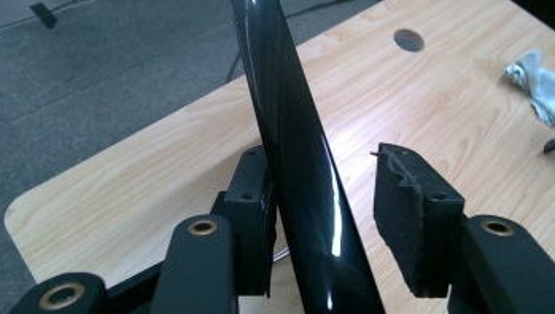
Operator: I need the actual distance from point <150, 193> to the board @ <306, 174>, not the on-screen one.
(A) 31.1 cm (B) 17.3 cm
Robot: (A)
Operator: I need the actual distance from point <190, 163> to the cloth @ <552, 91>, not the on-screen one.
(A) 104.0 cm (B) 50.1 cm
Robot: (B)
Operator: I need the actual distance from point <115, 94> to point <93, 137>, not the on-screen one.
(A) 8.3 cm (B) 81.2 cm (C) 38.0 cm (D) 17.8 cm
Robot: (D)
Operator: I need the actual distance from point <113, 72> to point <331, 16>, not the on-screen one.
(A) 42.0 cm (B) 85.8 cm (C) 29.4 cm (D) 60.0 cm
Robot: (B)
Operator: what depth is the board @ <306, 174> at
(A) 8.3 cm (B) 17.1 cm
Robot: (A)
